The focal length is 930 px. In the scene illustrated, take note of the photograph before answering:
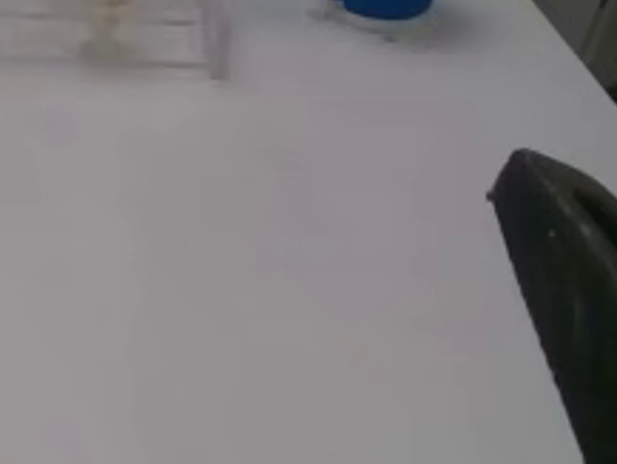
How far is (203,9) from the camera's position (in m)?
0.473

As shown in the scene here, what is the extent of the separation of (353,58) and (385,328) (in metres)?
0.199

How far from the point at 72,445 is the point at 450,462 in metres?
0.122

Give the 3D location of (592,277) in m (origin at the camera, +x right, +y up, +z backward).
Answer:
(0.030, -0.005, -0.111)

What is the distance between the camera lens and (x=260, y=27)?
0.526 metres

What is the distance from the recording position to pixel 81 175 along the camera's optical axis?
0.396m

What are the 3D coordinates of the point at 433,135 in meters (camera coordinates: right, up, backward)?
(0.056, 0.046, -0.468)

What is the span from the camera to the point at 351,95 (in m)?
0.484

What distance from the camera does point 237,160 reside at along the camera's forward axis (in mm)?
424

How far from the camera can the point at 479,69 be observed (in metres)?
0.525

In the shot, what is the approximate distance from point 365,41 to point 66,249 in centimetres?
23.9

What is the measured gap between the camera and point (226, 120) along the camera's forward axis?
1.467 feet

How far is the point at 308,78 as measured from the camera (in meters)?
0.490

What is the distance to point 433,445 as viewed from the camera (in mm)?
325

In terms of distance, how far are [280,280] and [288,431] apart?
0.072 m

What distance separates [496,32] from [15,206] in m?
0.309

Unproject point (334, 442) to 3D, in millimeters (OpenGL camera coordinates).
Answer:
(7, -69, -317)
